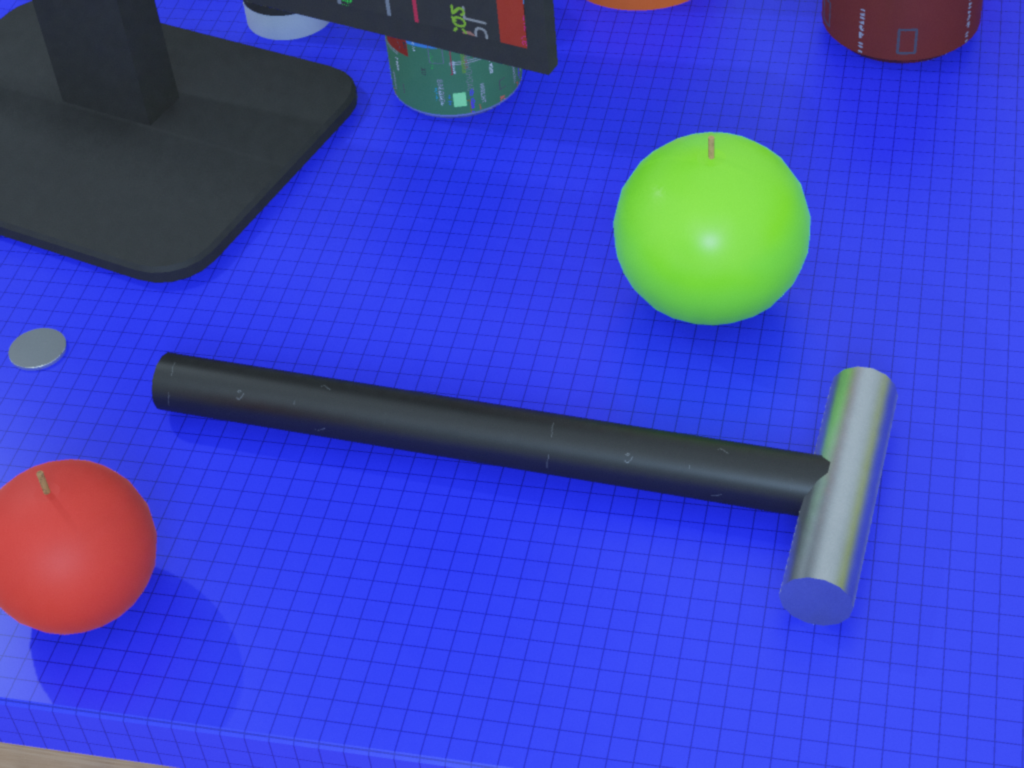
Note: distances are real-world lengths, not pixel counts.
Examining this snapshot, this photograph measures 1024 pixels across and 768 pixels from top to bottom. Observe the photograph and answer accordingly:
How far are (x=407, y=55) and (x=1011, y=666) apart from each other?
0.418 meters

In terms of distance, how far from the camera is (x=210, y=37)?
961 mm

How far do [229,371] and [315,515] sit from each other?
0.242 feet

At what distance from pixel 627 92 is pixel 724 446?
271 millimetres

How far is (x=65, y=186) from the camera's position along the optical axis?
880 mm

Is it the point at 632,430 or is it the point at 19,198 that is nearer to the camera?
the point at 632,430

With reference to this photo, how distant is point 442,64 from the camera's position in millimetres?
884

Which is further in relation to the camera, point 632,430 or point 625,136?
point 625,136

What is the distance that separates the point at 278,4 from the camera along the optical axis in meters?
0.794

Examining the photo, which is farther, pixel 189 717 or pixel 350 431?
pixel 350 431

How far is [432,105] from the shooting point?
0.903m

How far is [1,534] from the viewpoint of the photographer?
0.662m

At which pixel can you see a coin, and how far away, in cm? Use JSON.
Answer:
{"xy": [37, 349], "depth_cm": 81.1}

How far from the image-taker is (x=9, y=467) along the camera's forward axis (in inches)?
30.04

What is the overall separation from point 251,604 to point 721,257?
0.231 metres

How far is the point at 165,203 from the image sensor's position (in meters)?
0.865

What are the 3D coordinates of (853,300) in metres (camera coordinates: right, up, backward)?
(0.148, 0.036, -0.795)

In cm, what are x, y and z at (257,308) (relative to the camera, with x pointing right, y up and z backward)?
(-11.4, 3.4, -82.2)
